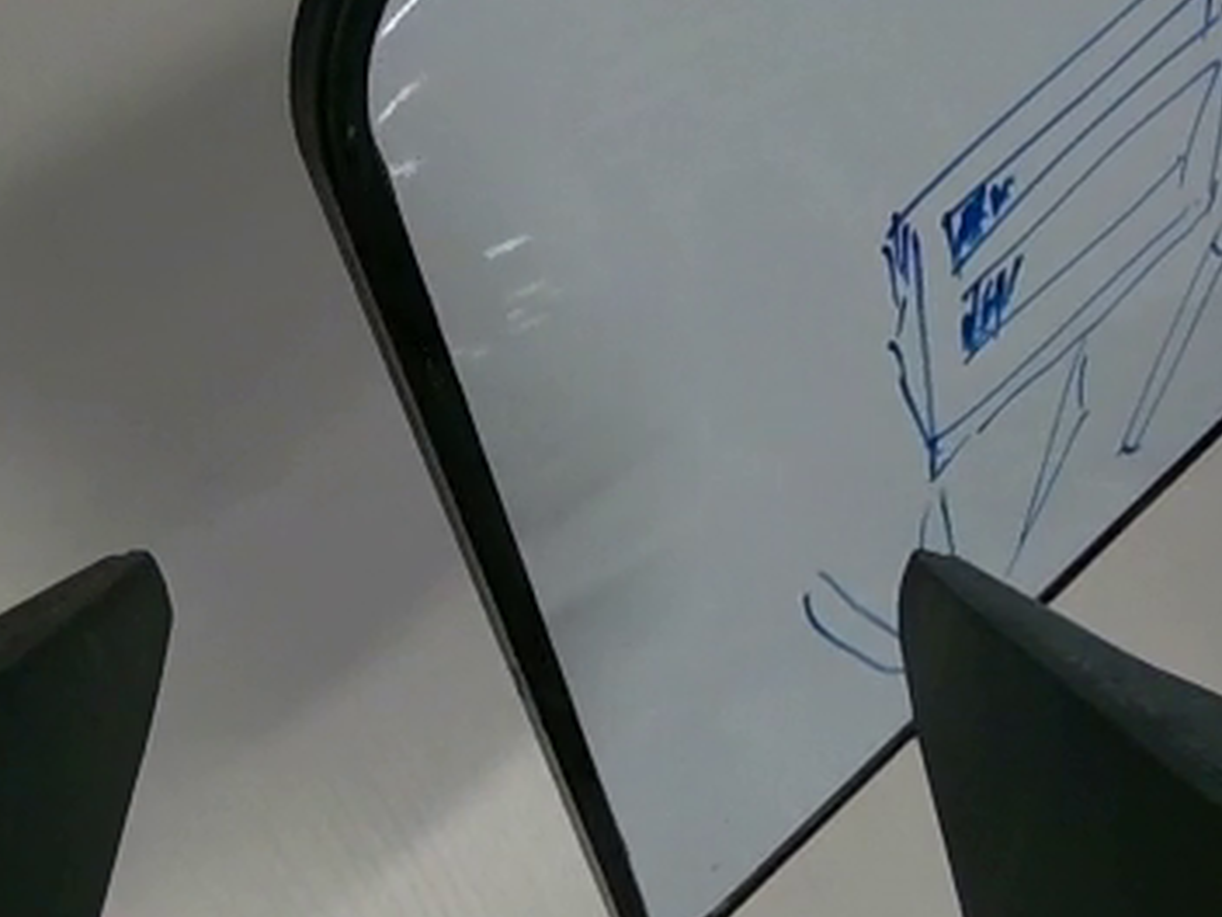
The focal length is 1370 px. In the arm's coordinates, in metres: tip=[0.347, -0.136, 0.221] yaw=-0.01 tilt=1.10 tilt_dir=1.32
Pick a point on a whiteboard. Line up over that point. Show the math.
Whiteboard: pixel (814, 269)
Where the gripper would land: (179, 621)
Offset right in the picture ≈ 0.048 m
Offset up in the picture ≈ 0.043 m
Picture right, in the arm's axes = (cos(yaw), sin(yaw)) = (cos(-0.01), sin(-0.01)) = (1.000, -0.010)
Picture up, in the arm's axes = (-sin(yaw), cos(yaw)) = (0.010, 1.000)
Move = offset right × picture right + offset up × picture up = 0.048 × (1.000, -0.010) + 0.043 × (0.010, 1.000) = (0.048, 0.043) m
Goal = tip + move = (0.347, -0.136) + (0.048, 0.043) = (0.395, -0.093) m
Length of the move = √(0.048² + 0.043²) = 0.064 m
Lined up before moving (within 0.02 m)? 0.064 ≥ 0.02, so no
